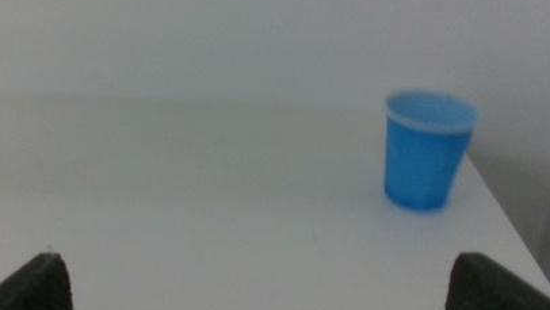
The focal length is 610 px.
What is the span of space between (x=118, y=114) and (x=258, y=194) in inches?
8.17

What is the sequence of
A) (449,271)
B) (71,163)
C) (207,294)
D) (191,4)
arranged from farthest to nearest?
(191,4) → (71,163) → (449,271) → (207,294)

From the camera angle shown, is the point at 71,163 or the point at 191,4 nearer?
the point at 71,163

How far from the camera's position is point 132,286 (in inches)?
15.69

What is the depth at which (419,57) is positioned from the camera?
63.8cm

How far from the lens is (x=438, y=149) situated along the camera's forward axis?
469 mm

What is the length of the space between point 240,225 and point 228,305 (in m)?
0.09

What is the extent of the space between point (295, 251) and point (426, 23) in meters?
0.30

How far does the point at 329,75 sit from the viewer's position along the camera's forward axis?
64.1 cm

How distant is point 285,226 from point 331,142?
0.527 feet

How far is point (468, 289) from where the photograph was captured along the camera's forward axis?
0.11 meters

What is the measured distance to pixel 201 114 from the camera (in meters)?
0.65

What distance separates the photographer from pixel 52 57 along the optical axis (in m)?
0.61

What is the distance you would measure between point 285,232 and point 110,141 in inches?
8.28

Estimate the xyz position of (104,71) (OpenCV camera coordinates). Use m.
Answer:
(-0.177, -0.088, 0.623)

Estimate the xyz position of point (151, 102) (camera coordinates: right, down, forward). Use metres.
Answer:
(-0.133, -0.057, 0.648)

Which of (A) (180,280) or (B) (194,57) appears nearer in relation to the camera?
(A) (180,280)

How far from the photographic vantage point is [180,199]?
1.631 ft

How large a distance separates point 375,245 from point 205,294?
0.14 meters

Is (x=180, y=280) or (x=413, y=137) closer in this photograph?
(x=180, y=280)

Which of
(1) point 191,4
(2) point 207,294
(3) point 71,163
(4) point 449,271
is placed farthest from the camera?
(1) point 191,4

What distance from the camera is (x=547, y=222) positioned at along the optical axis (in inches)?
28.76

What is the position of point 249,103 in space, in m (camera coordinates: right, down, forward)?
(-0.027, -0.055, 0.652)
